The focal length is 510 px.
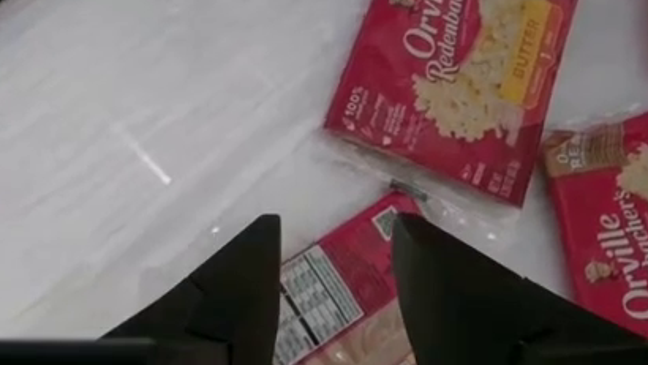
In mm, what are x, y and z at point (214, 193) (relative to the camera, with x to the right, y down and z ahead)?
(-53, 5, 244)

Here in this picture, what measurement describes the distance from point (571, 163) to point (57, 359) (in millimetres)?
274

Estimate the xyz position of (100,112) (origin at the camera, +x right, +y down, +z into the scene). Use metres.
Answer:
(-0.108, -0.034, 0.240)

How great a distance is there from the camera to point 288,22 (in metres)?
0.263

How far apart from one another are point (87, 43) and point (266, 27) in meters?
0.090

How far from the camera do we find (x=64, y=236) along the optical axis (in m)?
0.229

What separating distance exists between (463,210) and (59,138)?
0.656 ft

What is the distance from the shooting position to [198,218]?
0.241 metres

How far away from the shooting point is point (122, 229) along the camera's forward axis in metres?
0.234

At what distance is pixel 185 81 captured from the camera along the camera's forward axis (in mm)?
249

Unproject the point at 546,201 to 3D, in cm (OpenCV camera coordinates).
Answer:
(11.5, 0.9, 27.3)

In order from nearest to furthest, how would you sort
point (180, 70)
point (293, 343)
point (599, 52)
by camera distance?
point (293, 343), point (180, 70), point (599, 52)

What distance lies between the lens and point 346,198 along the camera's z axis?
25.4 centimetres

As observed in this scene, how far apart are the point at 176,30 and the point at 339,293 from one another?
152 mm

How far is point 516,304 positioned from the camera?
69 mm

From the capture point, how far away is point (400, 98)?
0.836ft

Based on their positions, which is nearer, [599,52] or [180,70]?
[180,70]

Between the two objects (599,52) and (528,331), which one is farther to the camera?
(599,52)

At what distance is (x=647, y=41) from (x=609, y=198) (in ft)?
0.334

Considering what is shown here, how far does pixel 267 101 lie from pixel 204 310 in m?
0.198

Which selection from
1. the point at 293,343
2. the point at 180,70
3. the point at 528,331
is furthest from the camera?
the point at 180,70

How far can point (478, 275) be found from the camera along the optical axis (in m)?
0.078
